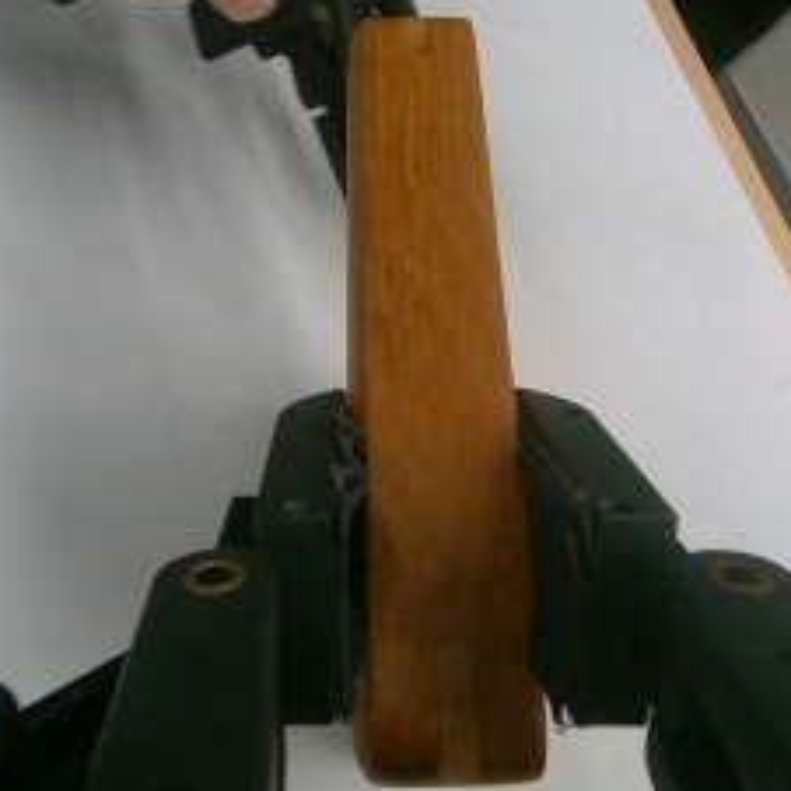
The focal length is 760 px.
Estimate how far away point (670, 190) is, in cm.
42.1
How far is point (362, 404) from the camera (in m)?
0.101
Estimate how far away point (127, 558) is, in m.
0.229
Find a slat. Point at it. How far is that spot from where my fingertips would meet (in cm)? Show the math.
Where the fingertips would meet: at (426, 456), depth ≈ 11.2 cm
Slat: at (421, 309), depth ≈ 10.7 cm
Forward = object depth − fingertip depth = 10.7 − 11.2 = -0.5 cm
Right of the fingertips ≈ -0.1 cm
Down from the fingertips ≈ -2.1 cm
Distance = √(forward² + right² + down²) = √((-0.5)² + (-0.1)² + (-2.1)²) = 2.2 cm
